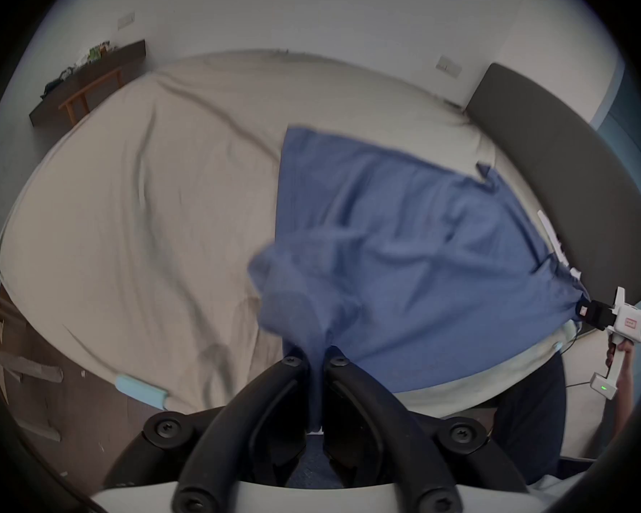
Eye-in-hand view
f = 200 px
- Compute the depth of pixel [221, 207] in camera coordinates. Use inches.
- 8in
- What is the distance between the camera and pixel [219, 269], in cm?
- 17cm
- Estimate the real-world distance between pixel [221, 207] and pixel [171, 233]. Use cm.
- 6cm
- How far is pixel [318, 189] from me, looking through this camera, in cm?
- 22cm
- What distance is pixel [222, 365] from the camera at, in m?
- 0.14m
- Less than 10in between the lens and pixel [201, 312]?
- Yes
